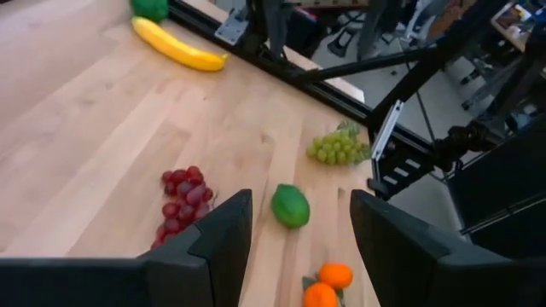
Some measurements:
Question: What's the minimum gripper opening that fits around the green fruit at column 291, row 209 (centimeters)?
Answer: 5.5 centimetres

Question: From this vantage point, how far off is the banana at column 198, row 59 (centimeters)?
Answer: 52.6 centimetres

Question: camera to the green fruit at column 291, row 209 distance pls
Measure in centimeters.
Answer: 39.5 centimetres

